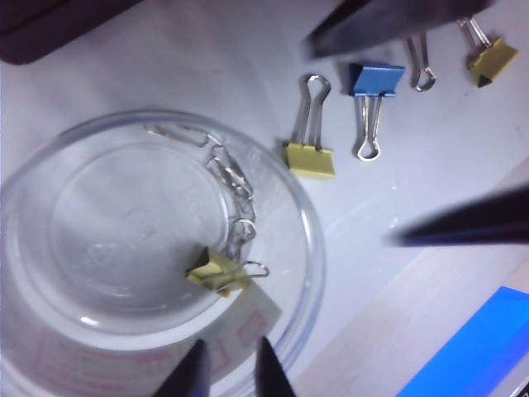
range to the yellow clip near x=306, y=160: 0.179 meters
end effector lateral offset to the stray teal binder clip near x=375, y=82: right 0.060 meters
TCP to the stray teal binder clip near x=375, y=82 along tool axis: 0.127 meters
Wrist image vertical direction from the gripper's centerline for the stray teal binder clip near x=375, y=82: up
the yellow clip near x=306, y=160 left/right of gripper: right
